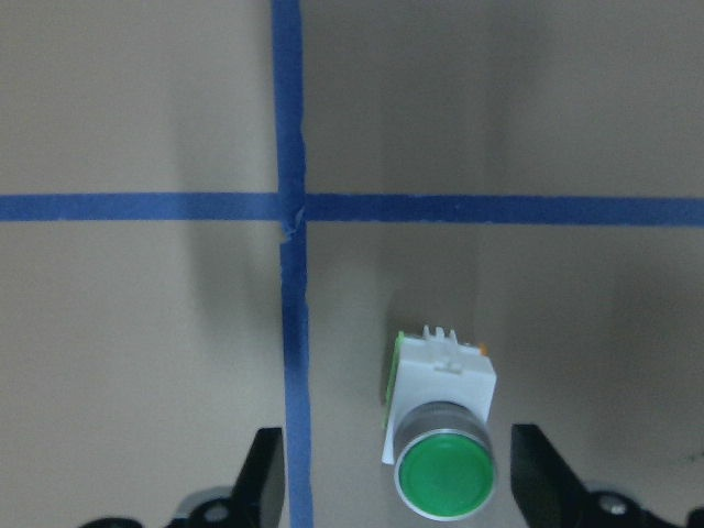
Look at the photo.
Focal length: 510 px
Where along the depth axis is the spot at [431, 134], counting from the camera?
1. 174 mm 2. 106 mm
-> 1
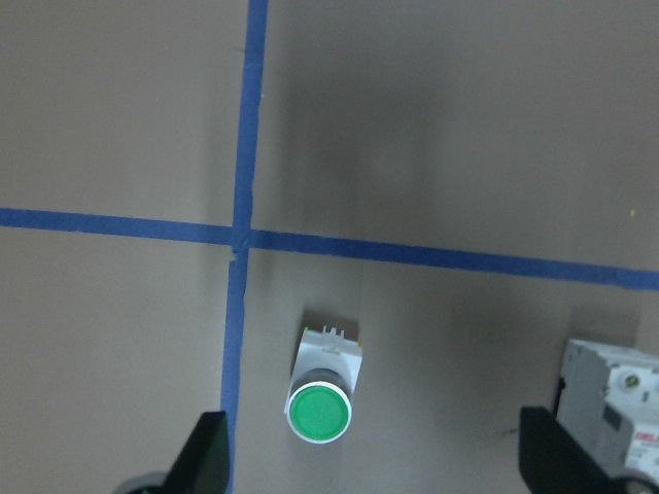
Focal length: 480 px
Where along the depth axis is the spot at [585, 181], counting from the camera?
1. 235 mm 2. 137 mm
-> 1
